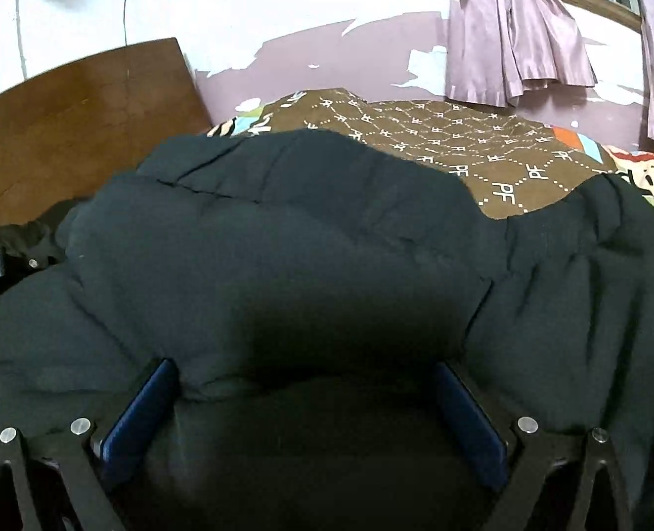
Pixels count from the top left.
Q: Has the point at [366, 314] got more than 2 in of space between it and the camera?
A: Yes.
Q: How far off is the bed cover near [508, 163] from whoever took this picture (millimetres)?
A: I'd estimate 333 mm.
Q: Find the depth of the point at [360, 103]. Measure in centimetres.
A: Depth: 69 cm.
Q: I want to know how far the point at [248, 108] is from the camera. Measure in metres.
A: It's roughly 1.08 m from the lens.
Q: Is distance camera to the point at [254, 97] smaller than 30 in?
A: No.
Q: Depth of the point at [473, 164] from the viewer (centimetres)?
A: Estimated at 36 cm.
